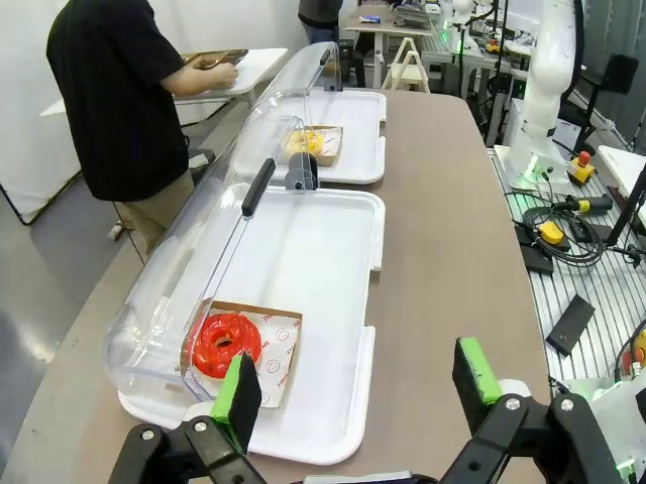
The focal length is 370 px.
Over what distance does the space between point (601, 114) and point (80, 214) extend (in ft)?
16.169

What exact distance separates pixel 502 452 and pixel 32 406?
1.897 m

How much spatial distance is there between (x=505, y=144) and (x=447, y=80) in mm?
878

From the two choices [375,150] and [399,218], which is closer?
[399,218]

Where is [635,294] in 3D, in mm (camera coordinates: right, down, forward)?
(759, 116, 646)

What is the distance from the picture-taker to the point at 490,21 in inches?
86.85

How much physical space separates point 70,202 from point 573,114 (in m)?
3.506

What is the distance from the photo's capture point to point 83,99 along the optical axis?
0.680 m

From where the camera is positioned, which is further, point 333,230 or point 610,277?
point 610,277

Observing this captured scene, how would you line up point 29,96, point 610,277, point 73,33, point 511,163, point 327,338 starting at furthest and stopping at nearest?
point 29,96 > point 511,163 > point 610,277 > point 73,33 > point 327,338

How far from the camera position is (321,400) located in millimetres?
399

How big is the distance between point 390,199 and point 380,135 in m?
0.251

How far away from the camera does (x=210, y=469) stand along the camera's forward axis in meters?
0.076

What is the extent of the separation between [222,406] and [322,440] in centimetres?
30.6

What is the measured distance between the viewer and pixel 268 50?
1.477 meters

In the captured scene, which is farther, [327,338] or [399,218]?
[399,218]

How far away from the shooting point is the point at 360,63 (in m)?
2.569

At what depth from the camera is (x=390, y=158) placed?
2.530 feet

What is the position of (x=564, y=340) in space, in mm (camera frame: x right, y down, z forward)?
(463, 178, 575)

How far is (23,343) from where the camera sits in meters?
1.422

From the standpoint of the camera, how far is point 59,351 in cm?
141.3

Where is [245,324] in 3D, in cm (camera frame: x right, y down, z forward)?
(-9.6, 9.7, 44.7)

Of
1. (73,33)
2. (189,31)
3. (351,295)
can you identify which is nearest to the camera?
(351,295)
